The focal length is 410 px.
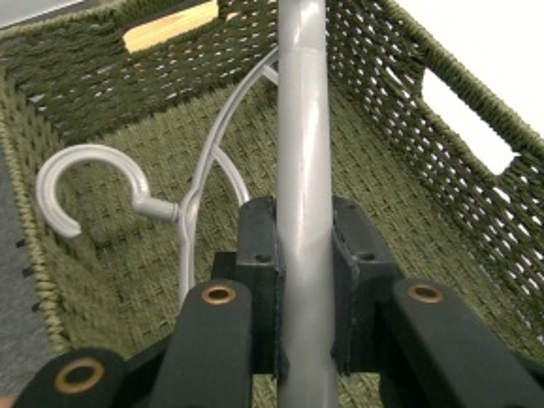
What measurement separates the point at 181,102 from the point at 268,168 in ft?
0.349

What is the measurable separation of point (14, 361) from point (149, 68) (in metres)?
0.799

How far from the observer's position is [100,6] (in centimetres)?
27.8

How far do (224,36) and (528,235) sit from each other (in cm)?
27.0

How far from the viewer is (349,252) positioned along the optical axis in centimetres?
8.5

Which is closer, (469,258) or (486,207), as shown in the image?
(486,207)

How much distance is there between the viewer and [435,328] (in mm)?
65

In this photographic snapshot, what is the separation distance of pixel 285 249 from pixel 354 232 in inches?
0.64

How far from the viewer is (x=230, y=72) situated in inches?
14.88

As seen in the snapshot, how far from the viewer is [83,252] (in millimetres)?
254

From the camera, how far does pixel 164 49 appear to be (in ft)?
1.081

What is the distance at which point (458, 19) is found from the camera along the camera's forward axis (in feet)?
1.430

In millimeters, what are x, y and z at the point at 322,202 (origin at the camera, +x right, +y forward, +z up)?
(12, 100, 0)

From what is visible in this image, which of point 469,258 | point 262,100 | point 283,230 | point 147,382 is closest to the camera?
point 147,382

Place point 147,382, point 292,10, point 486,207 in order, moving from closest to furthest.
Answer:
point 147,382 < point 292,10 < point 486,207

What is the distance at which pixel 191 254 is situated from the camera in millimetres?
255

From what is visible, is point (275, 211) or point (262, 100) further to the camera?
point (262, 100)

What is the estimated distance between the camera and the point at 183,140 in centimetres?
34.7

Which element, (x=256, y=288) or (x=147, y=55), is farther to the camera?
(x=147, y=55)

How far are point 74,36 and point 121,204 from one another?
0.415 feet

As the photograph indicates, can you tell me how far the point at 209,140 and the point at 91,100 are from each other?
0.120 m

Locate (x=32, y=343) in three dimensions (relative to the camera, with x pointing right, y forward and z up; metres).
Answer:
(-0.514, 0.845, -0.300)

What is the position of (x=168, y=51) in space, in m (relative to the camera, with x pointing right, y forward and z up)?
(-0.086, 0.333, 0.126)
